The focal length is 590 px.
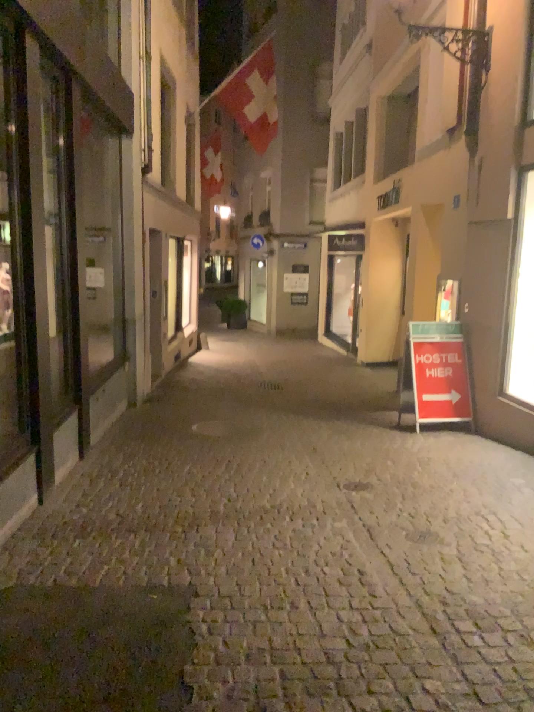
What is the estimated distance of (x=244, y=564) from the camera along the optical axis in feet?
10.5

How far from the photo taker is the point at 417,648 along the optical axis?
2.51m

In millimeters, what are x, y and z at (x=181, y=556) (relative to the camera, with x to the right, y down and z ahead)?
(-468, 1144, 3270)

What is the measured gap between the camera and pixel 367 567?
127 inches

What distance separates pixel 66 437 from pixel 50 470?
1.59 ft

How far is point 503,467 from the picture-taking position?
491cm

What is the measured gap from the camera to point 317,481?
4.64 metres

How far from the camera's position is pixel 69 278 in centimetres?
475

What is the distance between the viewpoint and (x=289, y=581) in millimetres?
3041

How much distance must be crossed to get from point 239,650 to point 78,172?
12.7 ft

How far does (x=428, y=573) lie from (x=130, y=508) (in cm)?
191

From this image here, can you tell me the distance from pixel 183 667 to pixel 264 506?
181 cm

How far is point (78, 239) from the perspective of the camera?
4859 mm

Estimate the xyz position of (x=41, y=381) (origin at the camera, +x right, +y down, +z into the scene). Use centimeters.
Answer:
(-152, 22, 403)

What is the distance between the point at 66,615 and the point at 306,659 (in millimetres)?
1083

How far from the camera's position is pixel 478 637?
8.54ft

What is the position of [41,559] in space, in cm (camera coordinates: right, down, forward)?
(-120, 112, 317)
